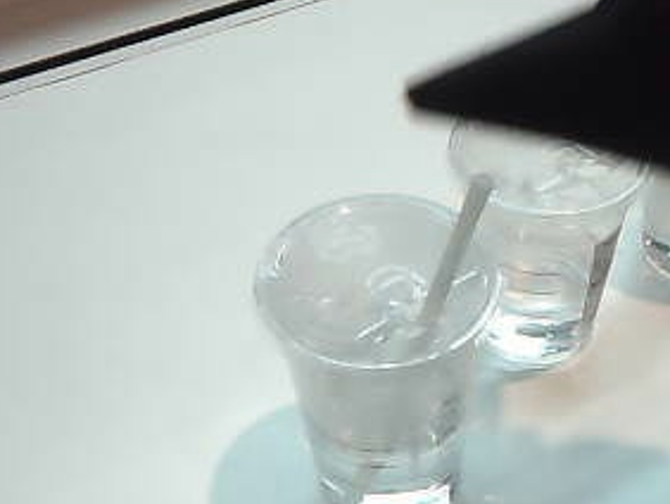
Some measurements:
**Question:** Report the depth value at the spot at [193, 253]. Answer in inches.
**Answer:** 25.5

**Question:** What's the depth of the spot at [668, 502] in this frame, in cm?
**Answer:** 49.9

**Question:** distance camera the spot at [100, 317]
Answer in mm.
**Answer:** 616

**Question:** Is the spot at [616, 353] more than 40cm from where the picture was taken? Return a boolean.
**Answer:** true

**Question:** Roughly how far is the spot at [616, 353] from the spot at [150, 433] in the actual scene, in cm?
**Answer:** 24.8

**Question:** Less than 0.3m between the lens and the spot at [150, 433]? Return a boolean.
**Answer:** false

